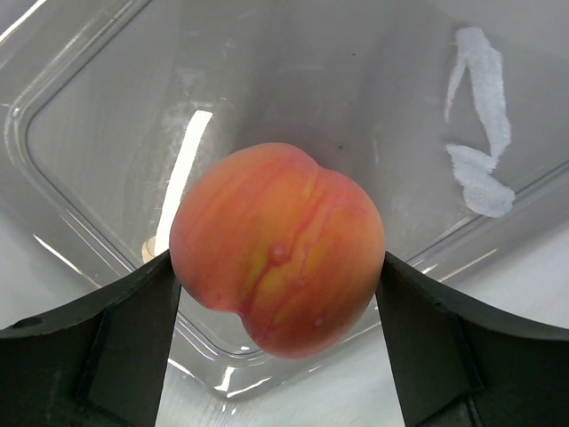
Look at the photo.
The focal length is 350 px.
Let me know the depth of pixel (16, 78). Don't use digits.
Sixteen centimetres.

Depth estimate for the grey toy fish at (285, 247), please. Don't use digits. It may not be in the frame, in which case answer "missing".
missing

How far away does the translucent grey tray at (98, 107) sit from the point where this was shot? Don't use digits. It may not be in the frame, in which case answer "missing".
Sixteen centimetres.

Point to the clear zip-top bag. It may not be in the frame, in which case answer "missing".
missing

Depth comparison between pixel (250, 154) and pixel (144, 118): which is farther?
Pixel (144, 118).

